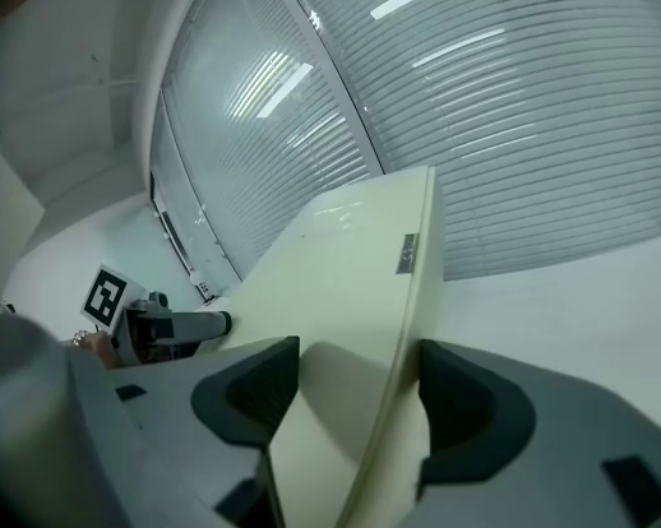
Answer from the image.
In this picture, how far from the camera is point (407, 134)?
Approximately 12.9 inches.
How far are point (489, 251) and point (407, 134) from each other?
Approximately 12.5 inches.
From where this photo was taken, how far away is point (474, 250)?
Approximately 14.4 inches.
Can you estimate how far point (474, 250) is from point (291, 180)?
Approximately 21.4 inches.
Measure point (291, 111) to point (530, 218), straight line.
Approximately 25.2 inches.
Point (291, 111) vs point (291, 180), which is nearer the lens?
Point (291, 111).
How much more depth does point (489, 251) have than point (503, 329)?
Approximately 4.5 inches.
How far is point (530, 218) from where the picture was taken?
Approximately 10.1 inches.
